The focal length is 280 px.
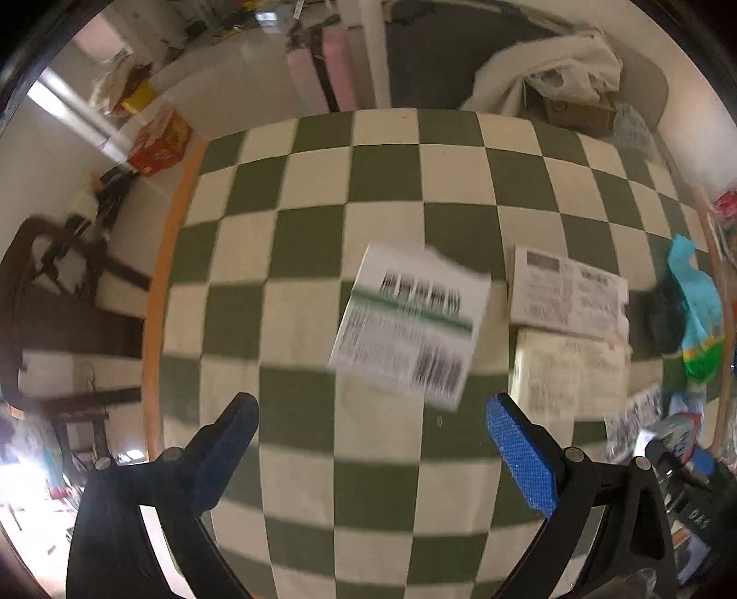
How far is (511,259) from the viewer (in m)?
0.216

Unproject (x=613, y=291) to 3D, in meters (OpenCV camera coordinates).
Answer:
(0.225, -0.021, 0.199)

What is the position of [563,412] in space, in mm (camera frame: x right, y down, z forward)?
(157, 83, 190)

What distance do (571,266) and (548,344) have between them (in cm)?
7.6

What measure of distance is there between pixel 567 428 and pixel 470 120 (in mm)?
322

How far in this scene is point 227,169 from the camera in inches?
10.04

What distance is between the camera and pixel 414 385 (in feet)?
0.673

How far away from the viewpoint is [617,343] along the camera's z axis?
0.193m

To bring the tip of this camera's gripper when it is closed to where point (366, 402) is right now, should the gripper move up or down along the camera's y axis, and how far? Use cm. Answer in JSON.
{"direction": "down", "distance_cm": 3.2}

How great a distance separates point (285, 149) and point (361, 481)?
1.062ft

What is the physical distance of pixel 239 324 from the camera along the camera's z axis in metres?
0.222

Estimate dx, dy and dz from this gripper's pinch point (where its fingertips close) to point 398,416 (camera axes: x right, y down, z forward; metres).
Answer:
(0.016, 0.042, 0.071)

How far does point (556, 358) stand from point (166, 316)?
366 mm

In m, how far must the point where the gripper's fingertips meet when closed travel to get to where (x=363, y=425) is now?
0.088

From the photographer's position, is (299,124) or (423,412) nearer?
(423,412)

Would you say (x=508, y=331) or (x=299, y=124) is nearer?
(x=508, y=331)

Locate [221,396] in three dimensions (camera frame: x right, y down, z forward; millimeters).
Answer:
(-136, 72, 213)

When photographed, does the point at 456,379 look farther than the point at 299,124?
No

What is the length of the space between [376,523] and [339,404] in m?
0.109

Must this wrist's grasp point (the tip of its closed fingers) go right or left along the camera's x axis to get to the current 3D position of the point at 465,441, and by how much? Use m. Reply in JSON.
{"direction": "right", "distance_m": 0.068}

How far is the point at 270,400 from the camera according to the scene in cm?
21.0

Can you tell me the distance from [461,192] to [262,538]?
0.372m

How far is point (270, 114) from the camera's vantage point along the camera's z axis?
4.045 feet

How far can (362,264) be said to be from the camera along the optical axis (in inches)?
8.80

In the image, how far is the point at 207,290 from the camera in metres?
0.230
